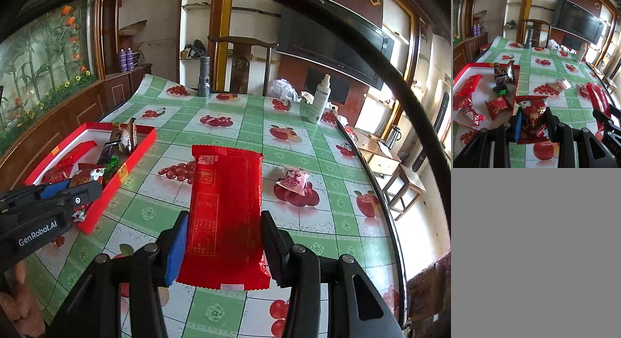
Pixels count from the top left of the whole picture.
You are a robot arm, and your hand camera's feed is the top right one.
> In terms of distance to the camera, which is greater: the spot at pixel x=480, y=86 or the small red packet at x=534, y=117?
The spot at pixel x=480, y=86
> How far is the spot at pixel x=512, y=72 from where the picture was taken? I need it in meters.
0.256 m
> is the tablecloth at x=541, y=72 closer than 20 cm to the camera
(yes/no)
No
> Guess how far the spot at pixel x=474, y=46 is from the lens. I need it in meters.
0.944 m
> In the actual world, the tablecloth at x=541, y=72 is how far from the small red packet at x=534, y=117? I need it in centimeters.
27.9 cm
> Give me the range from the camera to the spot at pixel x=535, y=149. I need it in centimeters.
14.1 cm
